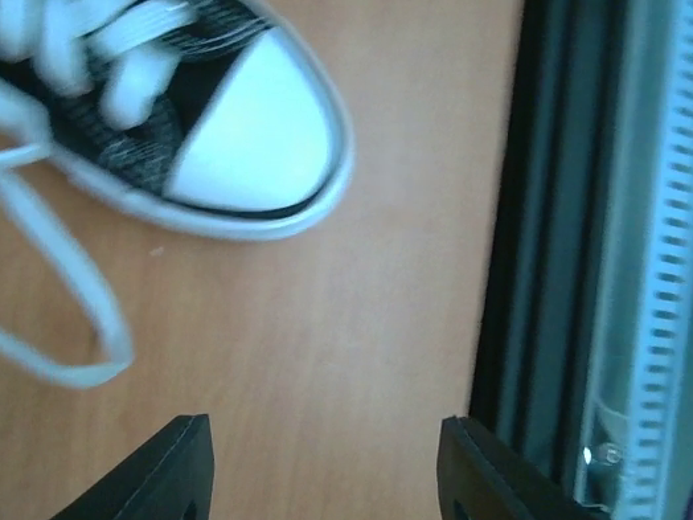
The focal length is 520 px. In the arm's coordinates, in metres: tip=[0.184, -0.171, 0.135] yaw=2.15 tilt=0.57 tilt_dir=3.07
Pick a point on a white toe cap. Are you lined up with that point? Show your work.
White toe cap: pixel (258, 152)
Going straight down, the gripper lands at: (216, 350)
Error right in the picture ≈ 0.007 m
Error up in the picture ≈ 0.072 m
Picture right, in the arm's axes = (cos(yaw), sin(yaw)) = (cos(2.15), sin(2.15)) = (-0.547, 0.837)
Picture up, in the arm's axes = (-sin(yaw), cos(yaw)) = (-0.837, -0.547)
Move = error right · picture right + error up · picture up = 0.007 · (-0.547, 0.837) + 0.072 · (-0.837, -0.547) = (-0.064, -0.034) m
Target = tip + move = (0.184, -0.171) + (-0.064, -0.034) = (0.120, -0.205) m
Distance to move = √((-0.064)² + (-0.034)²) = 0.072 m
Lined up (within 0.02 m)? 0.072 ≥ 0.02, so no
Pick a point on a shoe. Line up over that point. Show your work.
Shoe: pixel (132, 66)
Going straight down, the gripper lands at: (216, 350)
Error right in the picture ≈ -0.034 m
Error up in the picture ≈ 0.093 m
Picture right, in the arm's axes = (cos(yaw), sin(yaw)) = (cos(2.15), sin(2.15)) = (-0.547, 0.837)
Picture up, in the arm's axes = (-sin(yaw), cos(yaw)) = (-0.837, -0.547)
Move = error right · picture right + error up · picture up = -0.034 · (-0.547, 0.837) + 0.093 · (-0.837, -0.547) = (-0.059, -0.079) m
Target = tip + move = (0.184, -0.171) + (-0.059, -0.079) = (0.125, -0.250) m
Distance to move = √((-0.059)² + (-0.079)²) = 0.099 m
Already lined up (within 0.02 m)? 0.099 ≥ 0.02, so no
